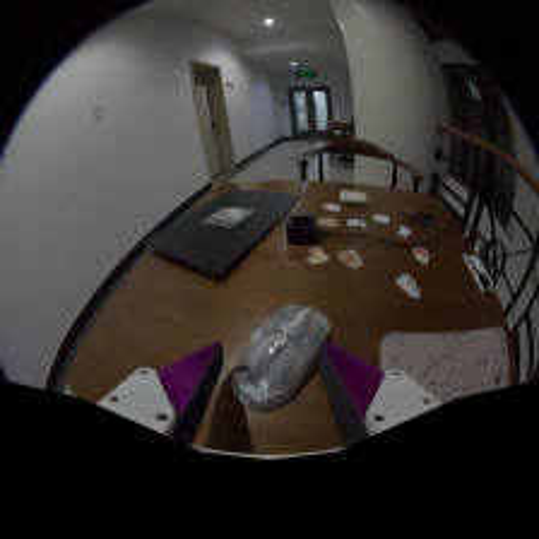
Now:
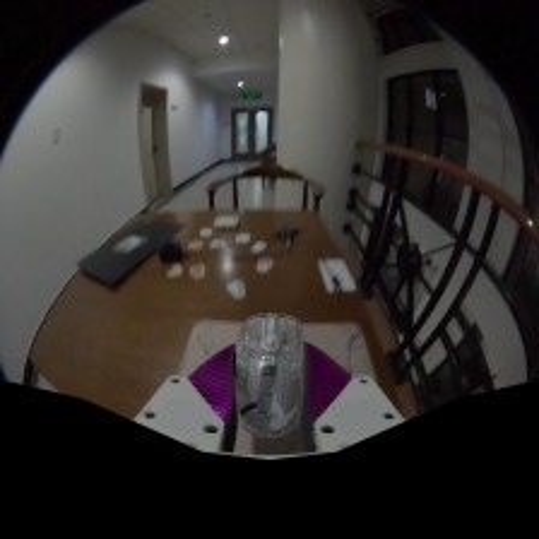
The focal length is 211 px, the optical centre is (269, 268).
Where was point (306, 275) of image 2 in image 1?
[461, 271]
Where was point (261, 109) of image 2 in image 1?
[317, 88]
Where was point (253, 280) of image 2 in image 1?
[419, 274]
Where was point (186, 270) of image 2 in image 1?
[333, 257]
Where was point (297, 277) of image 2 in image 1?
[455, 274]
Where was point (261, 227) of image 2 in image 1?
[391, 207]
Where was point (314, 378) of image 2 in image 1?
on the gripper
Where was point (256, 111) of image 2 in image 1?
[313, 90]
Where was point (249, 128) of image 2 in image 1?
[307, 107]
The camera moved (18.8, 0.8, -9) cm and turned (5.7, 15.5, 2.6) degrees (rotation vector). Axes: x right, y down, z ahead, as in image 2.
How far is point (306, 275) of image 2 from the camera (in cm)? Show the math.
Match in image 1: (461, 271)
Lens distortion: too large to triangulate
Depth by eye ≈ 42.5 cm
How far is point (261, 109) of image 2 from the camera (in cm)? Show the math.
Match in image 1: (317, 88)
Lens distortion: too large to triangulate
Depth by eye ≈ 516.0 cm
